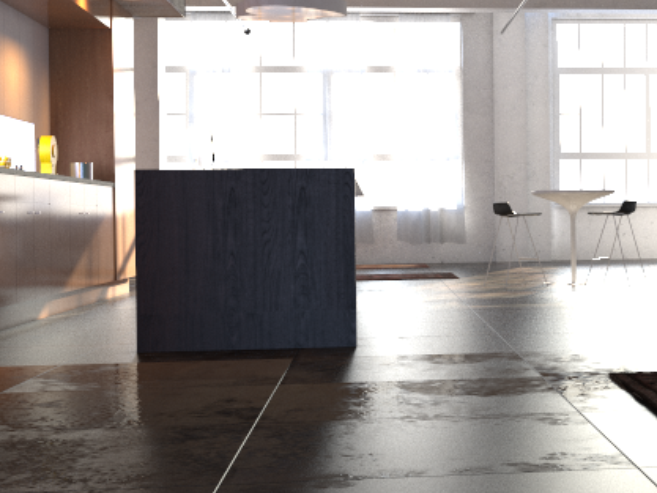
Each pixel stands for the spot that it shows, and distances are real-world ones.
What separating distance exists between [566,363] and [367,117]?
1506 cm

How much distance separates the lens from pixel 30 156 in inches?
496

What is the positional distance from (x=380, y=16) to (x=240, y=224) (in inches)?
559

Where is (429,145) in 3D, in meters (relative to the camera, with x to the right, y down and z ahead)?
(1.52, -1.53, 21.17)

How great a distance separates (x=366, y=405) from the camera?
5172mm

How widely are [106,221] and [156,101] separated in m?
5.97

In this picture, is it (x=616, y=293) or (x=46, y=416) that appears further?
(x=616, y=293)

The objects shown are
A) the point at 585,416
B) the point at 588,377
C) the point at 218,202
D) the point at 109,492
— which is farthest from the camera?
the point at 218,202

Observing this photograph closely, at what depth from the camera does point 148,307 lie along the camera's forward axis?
762 cm

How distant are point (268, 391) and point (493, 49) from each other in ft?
52.4

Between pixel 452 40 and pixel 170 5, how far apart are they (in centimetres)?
852

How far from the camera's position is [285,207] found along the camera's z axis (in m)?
7.58

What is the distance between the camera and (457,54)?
839 inches

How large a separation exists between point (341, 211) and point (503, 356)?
1.32 metres

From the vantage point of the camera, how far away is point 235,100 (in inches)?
840

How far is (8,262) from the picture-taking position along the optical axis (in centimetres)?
948

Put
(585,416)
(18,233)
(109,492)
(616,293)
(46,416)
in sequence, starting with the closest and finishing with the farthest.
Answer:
(109,492), (585,416), (46,416), (18,233), (616,293)

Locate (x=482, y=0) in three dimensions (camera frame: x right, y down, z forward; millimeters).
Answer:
(2028, -3266, 18431)

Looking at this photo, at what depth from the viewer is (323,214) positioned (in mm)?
7580

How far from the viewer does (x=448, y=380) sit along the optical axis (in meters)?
5.88

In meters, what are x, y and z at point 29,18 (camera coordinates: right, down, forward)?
(-2.49, -1.94, 12.43)

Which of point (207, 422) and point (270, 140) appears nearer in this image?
point (207, 422)

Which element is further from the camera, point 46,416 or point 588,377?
point 588,377
